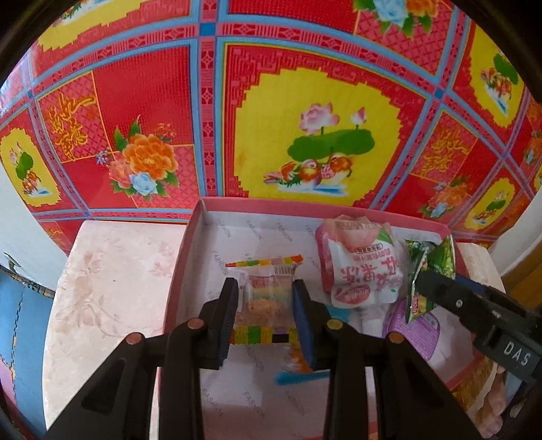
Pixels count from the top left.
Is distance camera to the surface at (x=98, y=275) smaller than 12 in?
Yes
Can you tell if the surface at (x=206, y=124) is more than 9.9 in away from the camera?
No
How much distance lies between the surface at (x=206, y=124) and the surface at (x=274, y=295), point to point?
4.2 in
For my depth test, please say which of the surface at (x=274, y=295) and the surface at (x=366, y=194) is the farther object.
The surface at (x=366, y=194)
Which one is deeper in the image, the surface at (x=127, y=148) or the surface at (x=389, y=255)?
The surface at (x=389, y=255)
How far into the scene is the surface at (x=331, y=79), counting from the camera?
3.4 in
